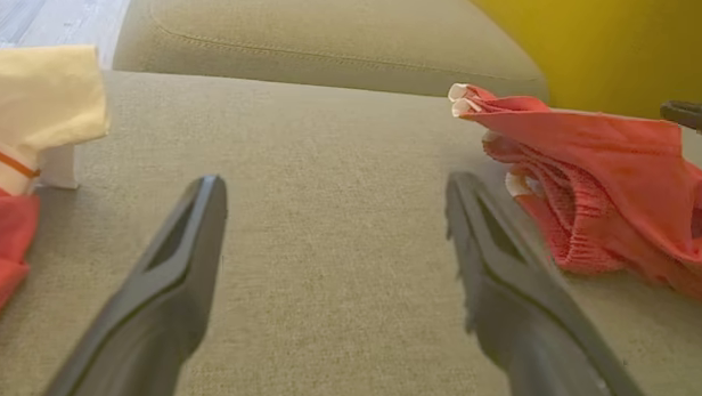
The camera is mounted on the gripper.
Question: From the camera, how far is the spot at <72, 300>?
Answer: It's roughly 23.3 cm from the lens.

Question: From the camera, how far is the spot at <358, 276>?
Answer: It's roughly 28.0 cm from the lens.

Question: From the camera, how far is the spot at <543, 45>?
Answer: It's roughly 83.5 cm from the lens.

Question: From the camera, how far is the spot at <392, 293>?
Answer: It's roughly 27.6 cm from the lens.

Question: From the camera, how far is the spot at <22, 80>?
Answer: It's roughly 23.4 cm from the lens.

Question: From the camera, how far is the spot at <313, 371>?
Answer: It's roughly 23.5 cm from the lens.

